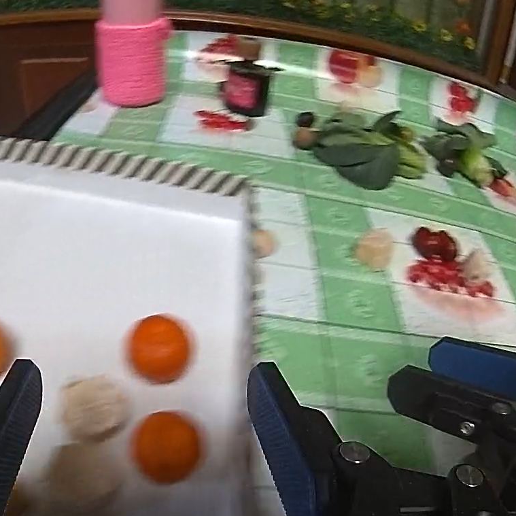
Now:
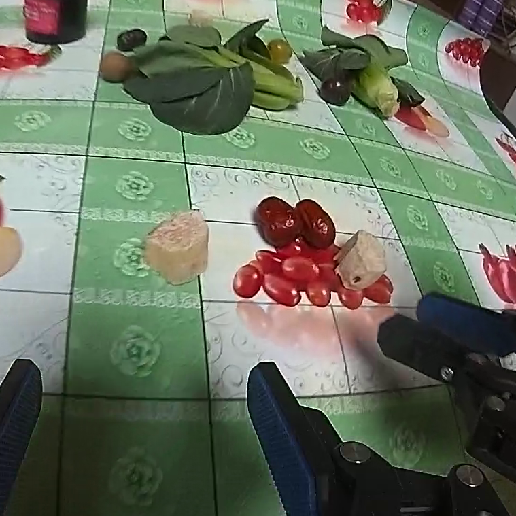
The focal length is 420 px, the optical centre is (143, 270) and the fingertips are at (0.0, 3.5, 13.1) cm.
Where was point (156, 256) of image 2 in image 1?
[363, 252]
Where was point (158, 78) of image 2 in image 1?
[336, 149]
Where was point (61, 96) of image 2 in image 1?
[270, 154]
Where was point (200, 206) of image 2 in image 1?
[378, 231]
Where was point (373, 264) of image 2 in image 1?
[481, 273]
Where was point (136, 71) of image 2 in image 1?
[316, 142]
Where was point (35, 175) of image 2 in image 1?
[273, 200]
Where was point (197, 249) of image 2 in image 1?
[386, 248]
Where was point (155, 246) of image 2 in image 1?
[362, 245]
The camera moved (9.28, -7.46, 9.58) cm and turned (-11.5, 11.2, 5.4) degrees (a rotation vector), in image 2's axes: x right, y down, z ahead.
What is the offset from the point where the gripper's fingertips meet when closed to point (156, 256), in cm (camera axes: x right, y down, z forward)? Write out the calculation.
Same point in image 1: (363, 252)
Lens distortion: too large to triangulate
Depth ≈ 18.8 cm
Right of the camera = (x - centre x) × depth / focal length = (156 - 143) × 18.8 / 420 = 0.6 cm
Down from the camera = (y - centre y) × depth / focal length = (256 - 270) × 18.8 / 420 = -0.6 cm
Offset = (right, down, depth) - fingertips = (0.6, -0.6, 18.8) - (0.0, 3.5, 13.1) = (0.6, -4.1, 5.7) cm
Is that point where the fingertips would close? no
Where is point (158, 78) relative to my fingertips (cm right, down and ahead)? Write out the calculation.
Same point in image 1: (336, 149)
Lens distortion: too large to triangulate
Depth ≈ 27.5 cm
Right of the camera ≈ 1.1 cm
Down from the camera ≈ -13.6 cm
Offset = (right, down, depth) - fingertips = (1.1, -13.6, 27.5) - (0.0, 3.5, 13.1) = (1.1, -17.1, 14.4) cm
Is that point where the fingertips would close? no
